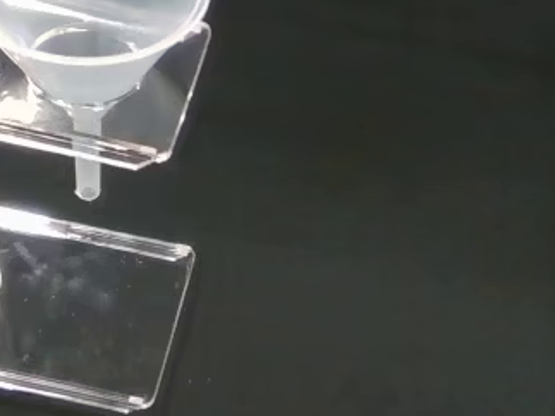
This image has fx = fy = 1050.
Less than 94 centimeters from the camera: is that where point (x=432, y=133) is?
yep
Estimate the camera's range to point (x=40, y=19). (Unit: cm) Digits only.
39.4
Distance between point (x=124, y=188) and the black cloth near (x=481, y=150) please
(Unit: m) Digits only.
0.213
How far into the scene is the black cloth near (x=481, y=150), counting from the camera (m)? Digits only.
0.627
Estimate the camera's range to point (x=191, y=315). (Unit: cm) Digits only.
53.6
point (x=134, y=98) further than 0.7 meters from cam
nope
